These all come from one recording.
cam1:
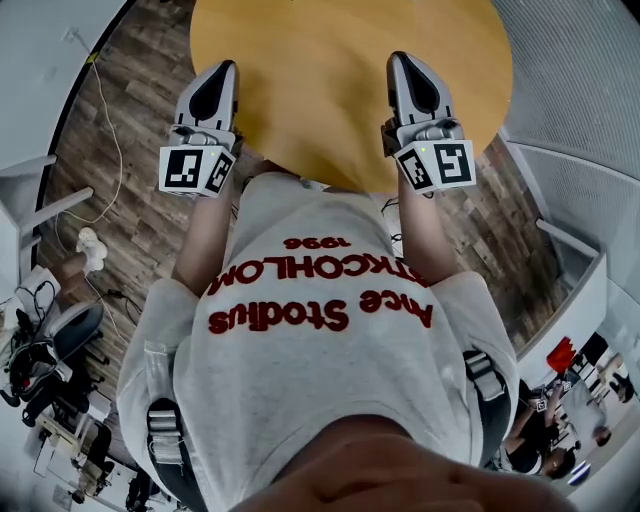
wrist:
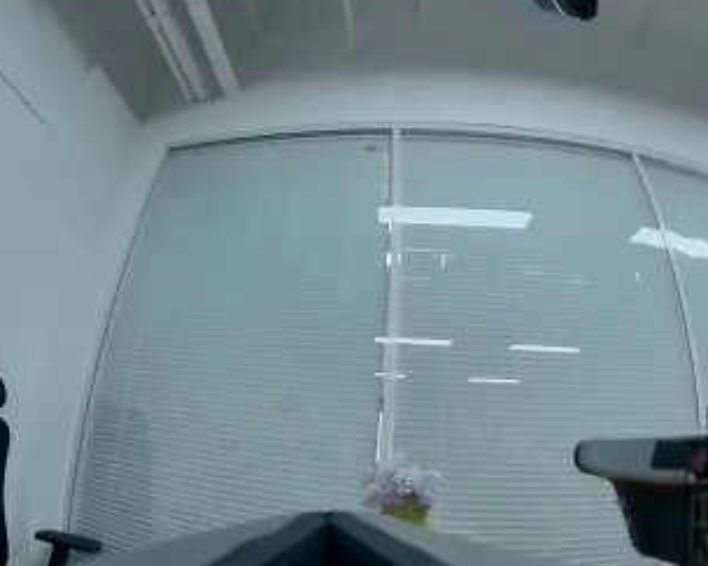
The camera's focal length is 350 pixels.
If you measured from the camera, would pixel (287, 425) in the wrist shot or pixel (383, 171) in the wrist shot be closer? pixel (287, 425) in the wrist shot
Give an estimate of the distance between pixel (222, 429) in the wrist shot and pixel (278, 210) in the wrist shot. ~77.8 centimeters
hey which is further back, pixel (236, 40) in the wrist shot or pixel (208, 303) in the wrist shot pixel (236, 40) in the wrist shot
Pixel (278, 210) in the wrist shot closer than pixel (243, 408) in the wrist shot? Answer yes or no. no
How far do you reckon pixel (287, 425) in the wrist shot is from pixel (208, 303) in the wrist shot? ~49.1 centimeters
